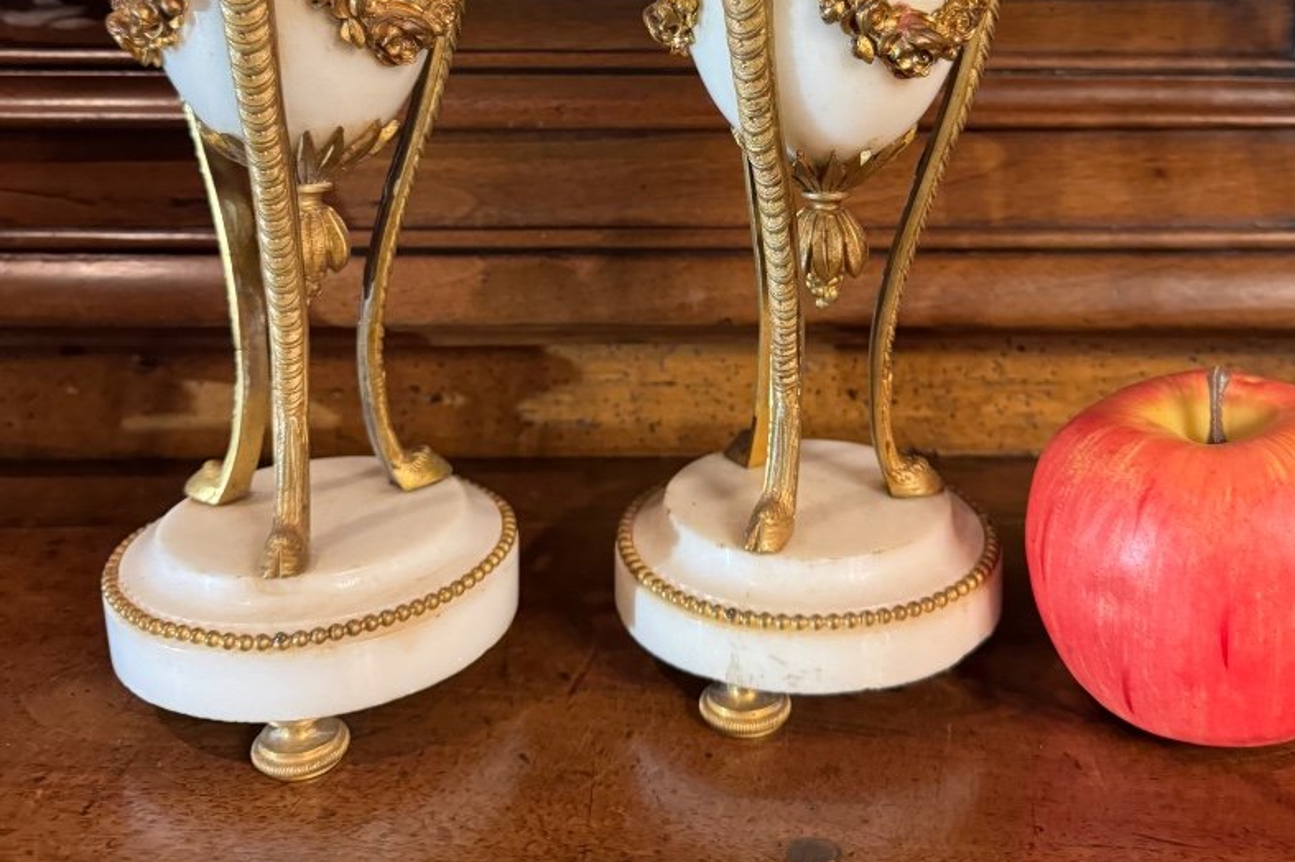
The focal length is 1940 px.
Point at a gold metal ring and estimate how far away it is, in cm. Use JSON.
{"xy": [320, 630], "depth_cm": 38.5}
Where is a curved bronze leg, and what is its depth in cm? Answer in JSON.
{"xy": [265, 166], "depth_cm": 37.7}
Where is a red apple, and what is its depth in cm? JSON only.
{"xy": [1221, 556], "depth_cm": 37.2}
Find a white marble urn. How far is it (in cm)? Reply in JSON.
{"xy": [833, 83], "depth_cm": 39.0}
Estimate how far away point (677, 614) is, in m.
0.40
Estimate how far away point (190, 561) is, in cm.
40.0
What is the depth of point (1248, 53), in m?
0.51
